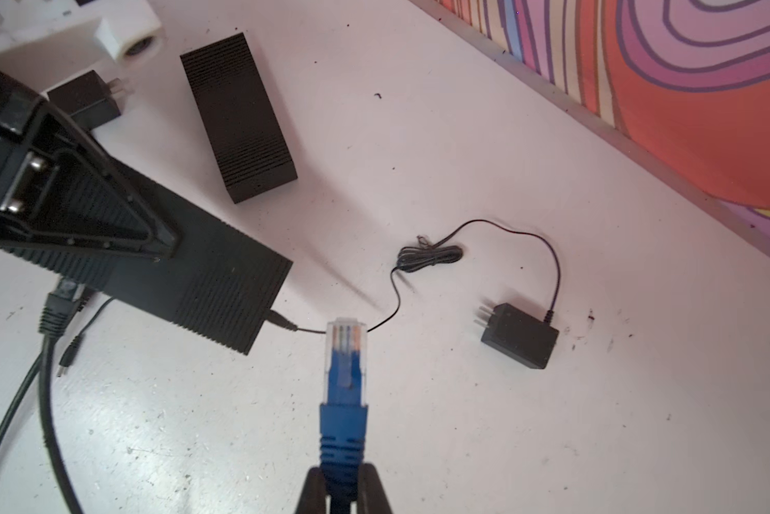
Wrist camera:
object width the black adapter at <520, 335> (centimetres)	4
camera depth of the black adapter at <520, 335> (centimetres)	29
